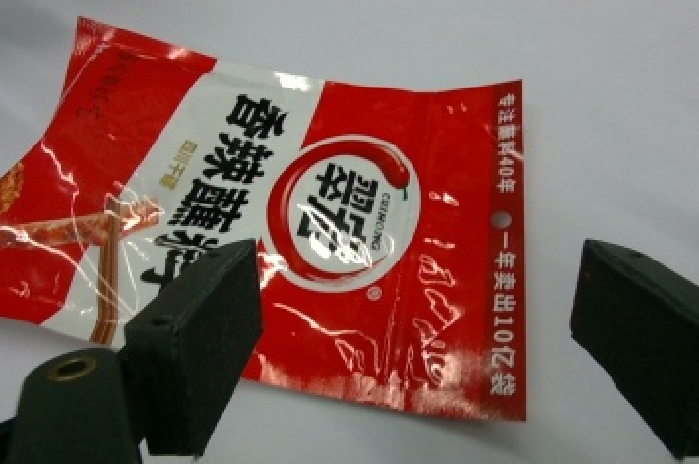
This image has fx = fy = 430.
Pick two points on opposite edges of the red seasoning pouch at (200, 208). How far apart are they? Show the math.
Real span ≈ 19.2 cm
Edges: (1, 180), (522, 254)
Apparent span = √((522 - 1)² + (254 - 180)²) = 526 px
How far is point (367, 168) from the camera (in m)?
0.19
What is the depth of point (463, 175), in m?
0.19
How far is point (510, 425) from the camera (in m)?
0.14
